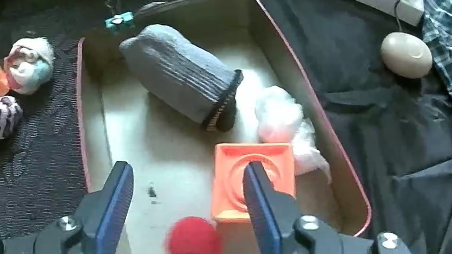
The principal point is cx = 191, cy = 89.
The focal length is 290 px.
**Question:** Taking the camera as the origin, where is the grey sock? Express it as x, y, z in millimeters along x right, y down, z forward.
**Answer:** [-6, -16, 229]

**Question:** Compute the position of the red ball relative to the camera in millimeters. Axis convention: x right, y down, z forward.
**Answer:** [5, 99, 173]

